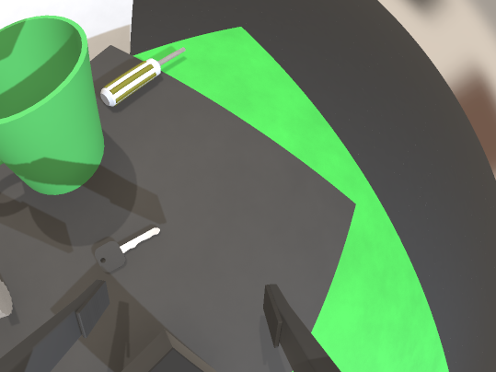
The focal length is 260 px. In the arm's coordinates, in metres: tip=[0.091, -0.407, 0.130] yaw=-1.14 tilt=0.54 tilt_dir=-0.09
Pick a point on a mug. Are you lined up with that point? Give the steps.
Mug: pixel (15, 83)
Going straight down, the gripper lands at: (172, 291)
Error right in the picture: about -0.134 m
Error up in the picture: about 0.135 m
Picture right, in the arm's axes = (cos(yaw), sin(yaw)) = (cos(-1.14), sin(-1.14)) = (0.418, -0.909)
Picture up, in the arm's axes = (-sin(yaw), cos(yaw)) = (0.909, 0.418)
Move = error right * picture right + error up * picture up = -0.134 * (0.418, -0.909) + 0.135 * (0.909, 0.418) = (0.067, 0.178) m
Goal = tip + move = (0.091, -0.407) + (0.067, 0.178) = (0.158, -0.229) m
Distance to move = sqrt(0.067^2 + 0.178^2) = 0.190 m
Lined up (within 0.02 m)? 0.190 >= 0.02, so no
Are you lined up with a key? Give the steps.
Key: pixel (118, 251)
Going straight down, the gripper lands at: (172, 291)
Error right in the picture: about -0.043 m
Error up in the picture: about 0.029 m
Picture right, in the arm's axes = (cos(yaw), sin(yaw)) = (cos(-1.14), sin(-1.14)) = (0.418, -0.909)
Picture up, in the arm's axes = (-sin(yaw), cos(yaw)) = (0.909, 0.418)
Move = error right * picture right + error up * picture up = -0.043 * (0.418, -0.909) + 0.029 * (0.909, 0.418) = (0.008, 0.051) m
Goal = tip + move = (0.091, -0.407) + (0.008, 0.051) = (0.099, -0.356) m
Distance to move = sqrt(0.008^2 + 0.051^2) = 0.052 m
Lined up (within 0.02 m)? 0.052 >= 0.02, so no
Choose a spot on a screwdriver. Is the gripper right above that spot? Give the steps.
Screwdriver: pixel (133, 79)
Going straight down, the gripper lands at: (172, 291)
Error right in the picture: about -0.047 m
Error up in the picture: about 0.178 m
Picture right, in the arm's axes = (cos(yaw), sin(yaw)) = (cos(-1.14), sin(-1.14)) = (0.418, -0.909)
Picture up, in the arm's axes = (-sin(yaw), cos(yaw)) = (0.909, 0.418)
Move = error right * picture right + error up * picture up = -0.047 * (0.418, -0.909) + 0.178 * (0.909, 0.418) = (0.142, 0.117) m
Goal = tip + move = (0.091, -0.407) + (0.142, 0.117) = (0.233, -0.290) m
Distance to move = sqrt(0.142^2 + 0.117^2) = 0.184 m
Lined up (within 0.02 m)? 0.184 >= 0.02, so no
